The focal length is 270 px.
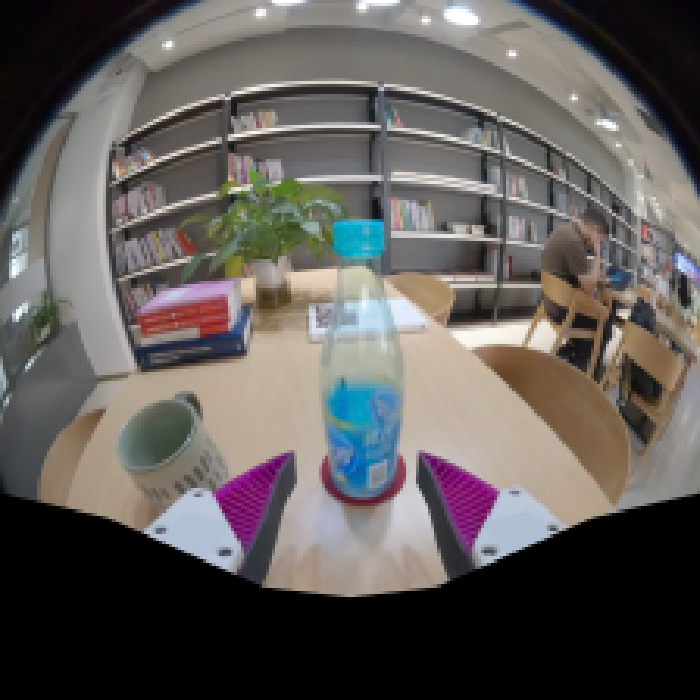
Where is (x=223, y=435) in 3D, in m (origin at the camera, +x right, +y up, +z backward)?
(-0.160, -0.109, -0.304)

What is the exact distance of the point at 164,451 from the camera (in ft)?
0.743

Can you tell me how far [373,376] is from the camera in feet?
0.554

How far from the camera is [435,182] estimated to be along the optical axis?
5.458ft

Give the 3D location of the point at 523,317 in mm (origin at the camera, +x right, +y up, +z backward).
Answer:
(1874, 348, -2532)

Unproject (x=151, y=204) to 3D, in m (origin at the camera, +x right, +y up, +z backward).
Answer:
(-1.500, 1.086, -1.391)

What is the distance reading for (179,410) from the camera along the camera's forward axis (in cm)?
22.2

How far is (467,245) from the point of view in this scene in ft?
7.435

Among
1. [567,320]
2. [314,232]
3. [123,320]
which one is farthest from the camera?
[123,320]

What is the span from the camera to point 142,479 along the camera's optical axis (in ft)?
0.481

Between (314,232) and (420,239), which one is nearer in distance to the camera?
(314,232)

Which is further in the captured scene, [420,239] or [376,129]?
[420,239]

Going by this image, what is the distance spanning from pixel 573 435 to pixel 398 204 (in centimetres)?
186.6

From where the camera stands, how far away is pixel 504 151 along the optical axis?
1.550 metres

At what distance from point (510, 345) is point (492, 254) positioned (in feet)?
6.922

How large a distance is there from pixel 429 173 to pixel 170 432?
2.401 meters

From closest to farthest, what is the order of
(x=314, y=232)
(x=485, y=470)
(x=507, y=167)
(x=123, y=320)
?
(x=485, y=470) → (x=314, y=232) → (x=123, y=320) → (x=507, y=167)

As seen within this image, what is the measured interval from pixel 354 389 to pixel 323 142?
7.103ft

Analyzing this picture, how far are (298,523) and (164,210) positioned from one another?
2078 millimetres

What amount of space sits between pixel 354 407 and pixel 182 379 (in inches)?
15.13

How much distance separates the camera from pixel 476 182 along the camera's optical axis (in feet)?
5.618

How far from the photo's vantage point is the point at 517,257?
241.2 centimetres

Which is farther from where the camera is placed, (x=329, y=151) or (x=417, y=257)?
(x=417, y=257)
